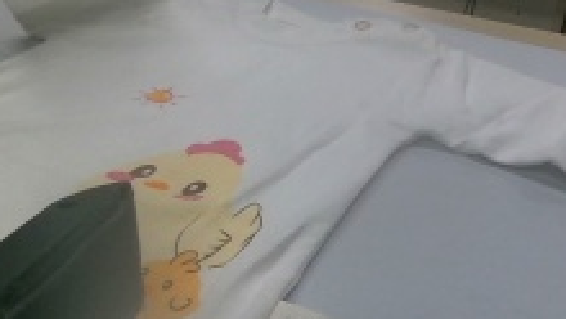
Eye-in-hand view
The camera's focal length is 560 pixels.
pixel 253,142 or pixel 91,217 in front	pixel 91,217
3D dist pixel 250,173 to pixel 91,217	187mm
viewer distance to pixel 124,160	282mm
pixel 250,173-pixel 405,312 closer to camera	pixel 405,312
